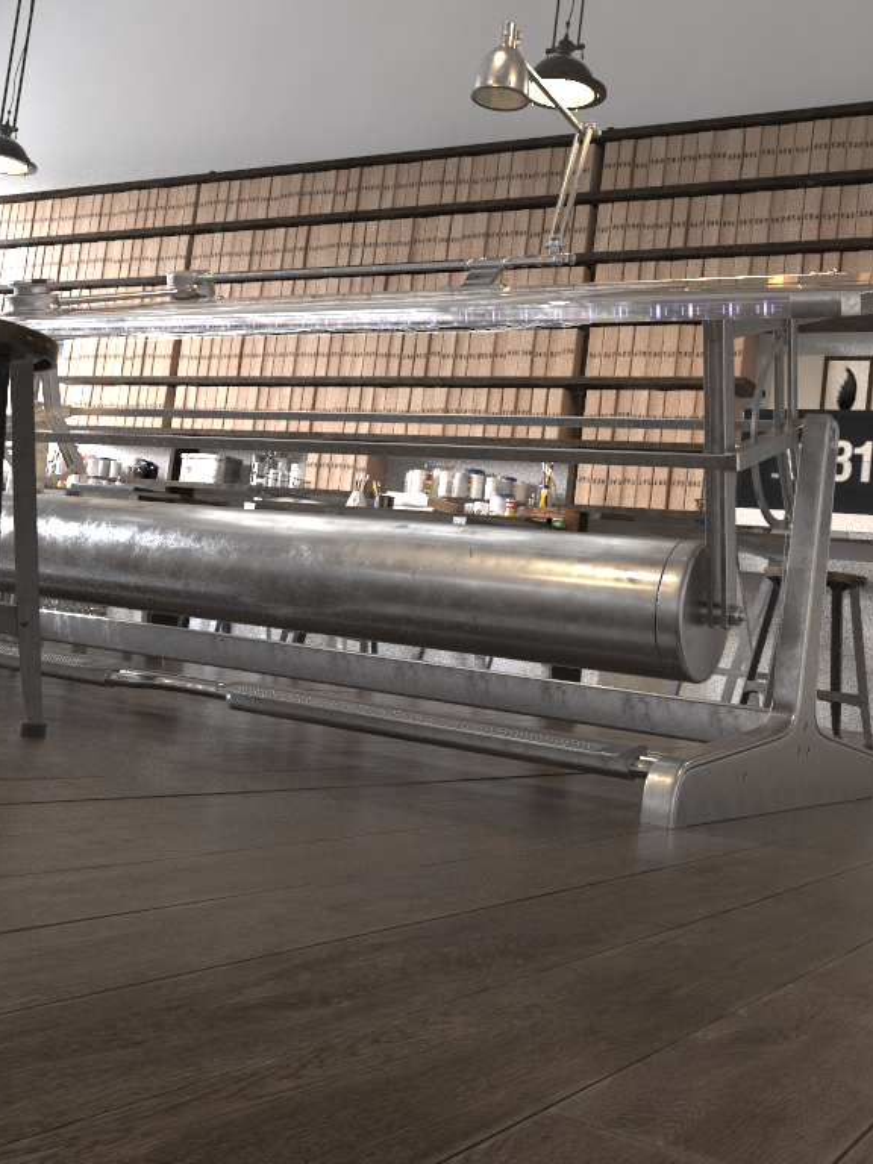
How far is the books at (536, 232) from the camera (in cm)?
604.5
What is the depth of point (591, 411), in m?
5.736
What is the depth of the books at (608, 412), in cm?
572.5
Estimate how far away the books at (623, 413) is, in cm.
568.9
